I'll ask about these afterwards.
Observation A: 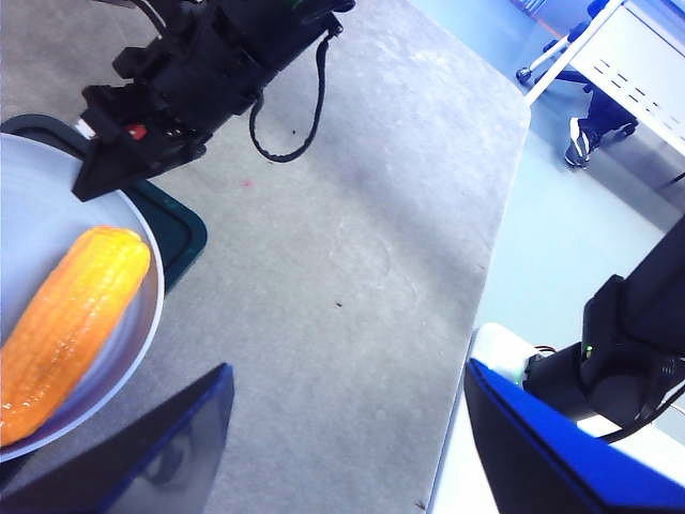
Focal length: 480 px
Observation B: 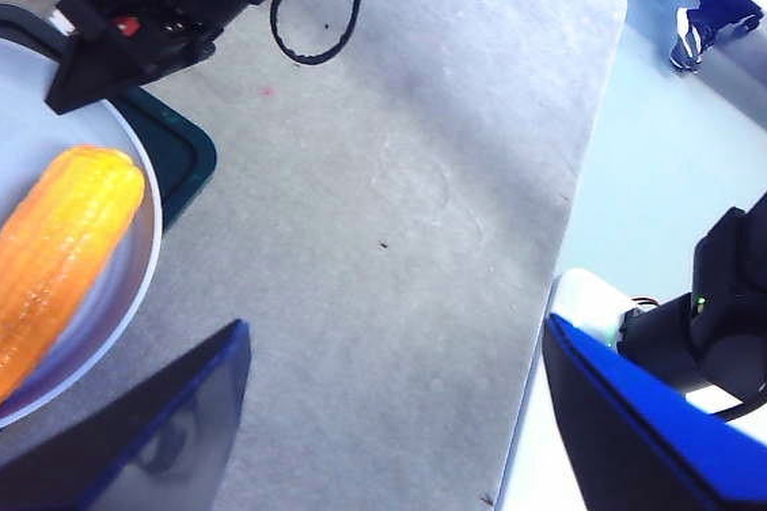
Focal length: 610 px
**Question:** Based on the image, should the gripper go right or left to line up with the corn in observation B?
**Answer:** Left.

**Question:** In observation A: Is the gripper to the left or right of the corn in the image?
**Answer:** Right.

